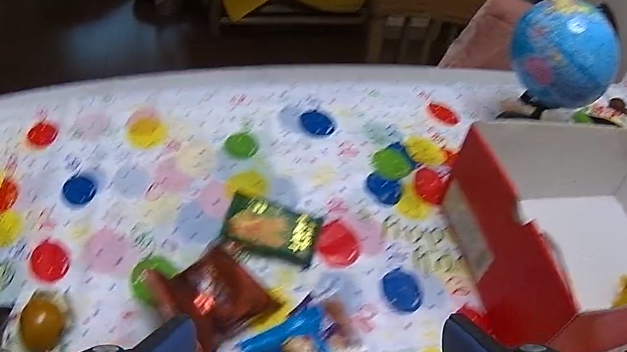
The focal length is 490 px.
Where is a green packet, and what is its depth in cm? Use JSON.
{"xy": [271, 227], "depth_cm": 42.8}
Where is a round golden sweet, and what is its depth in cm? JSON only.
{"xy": [42, 326], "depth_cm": 31.9}
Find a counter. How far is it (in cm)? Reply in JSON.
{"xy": [194, 111], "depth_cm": 55.8}
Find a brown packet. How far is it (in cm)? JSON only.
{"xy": [211, 296], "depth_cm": 33.9}
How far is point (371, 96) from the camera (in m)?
0.631
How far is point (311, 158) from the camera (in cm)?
52.8
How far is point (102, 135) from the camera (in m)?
0.507
